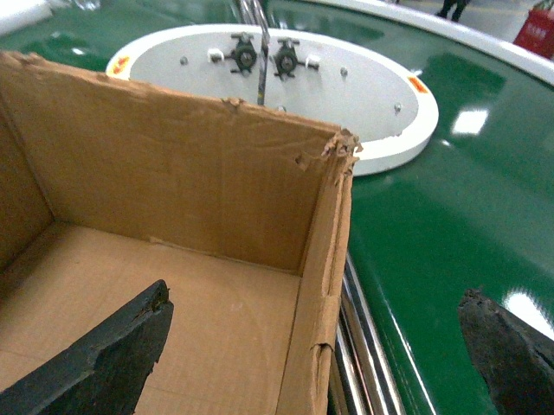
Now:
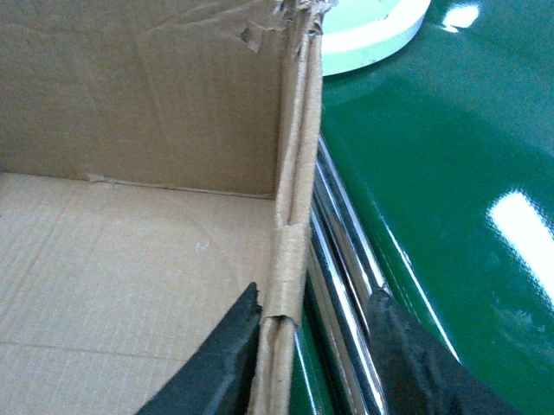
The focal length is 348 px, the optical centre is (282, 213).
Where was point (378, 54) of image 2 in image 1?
[392, 163]
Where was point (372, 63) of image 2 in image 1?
[386, 169]
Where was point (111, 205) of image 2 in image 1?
[166, 265]
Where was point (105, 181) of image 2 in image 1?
[162, 244]
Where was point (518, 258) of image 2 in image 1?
hidden
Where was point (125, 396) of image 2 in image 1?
out of view
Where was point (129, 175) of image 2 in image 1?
[184, 242]
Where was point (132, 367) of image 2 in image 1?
[170, 400]
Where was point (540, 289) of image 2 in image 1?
hidden
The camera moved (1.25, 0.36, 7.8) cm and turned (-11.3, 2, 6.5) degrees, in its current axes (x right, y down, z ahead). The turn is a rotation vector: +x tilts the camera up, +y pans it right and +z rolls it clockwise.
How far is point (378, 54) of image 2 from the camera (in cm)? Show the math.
Match in image 1: (392, 163)
Lens distortion: small
Without the rotation = (392, 163) rotated by (11.3, -2, -6.5) degrees = (374, 79)
Disparity in y = 79 - 54 = 25 px
Pixels from centre = 79 - 213 = -134 px
Depth = (focal length * move down - pixels from centre * move ahead) / disparity = (348 * 0.36 - (-134) * 7.8) / 25 = (125.28 - (-1045.2)) / 25 = 1170.48 / 25 = 46.8 cm
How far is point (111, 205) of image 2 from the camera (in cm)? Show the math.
Match in image 1: (166, 265)
Lens distortion: small
Without the rotation = (166, 265) rotated by (11.3, -2, -6.5) degrees = (157, 210)
Disparity in x = 157 - 111 = 46 px
Pixels from centre = 157 - 282 = -125 px
Depth = (focal length * move right - pixels from centre * move ahead) / disparity = (348 * 1.25 - (-125) * 7.8) / 46 = (435 - (-975)) / 46 = 1410 / 46 = 30.7 cm
